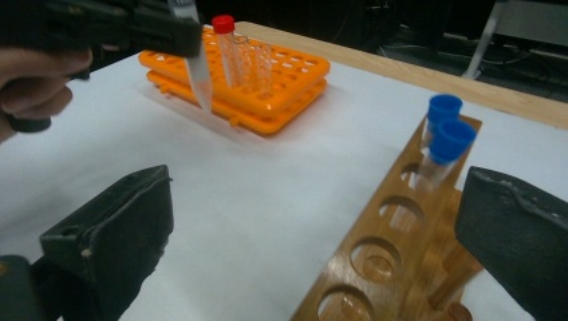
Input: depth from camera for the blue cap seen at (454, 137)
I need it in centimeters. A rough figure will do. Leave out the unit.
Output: 14
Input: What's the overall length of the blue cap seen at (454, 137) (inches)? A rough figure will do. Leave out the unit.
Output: 1
